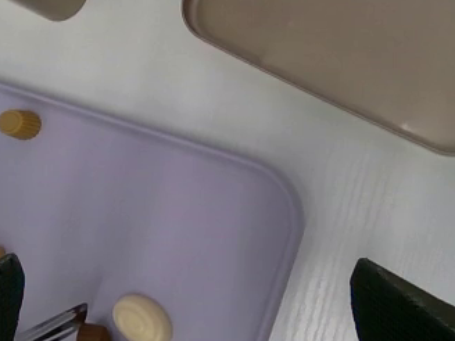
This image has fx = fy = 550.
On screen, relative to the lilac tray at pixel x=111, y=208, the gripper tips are lower.
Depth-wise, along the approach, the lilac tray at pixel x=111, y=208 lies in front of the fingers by 5.1 inches.
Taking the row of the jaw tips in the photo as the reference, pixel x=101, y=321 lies below it.
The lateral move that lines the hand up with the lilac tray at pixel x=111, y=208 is 1.9 inches left.
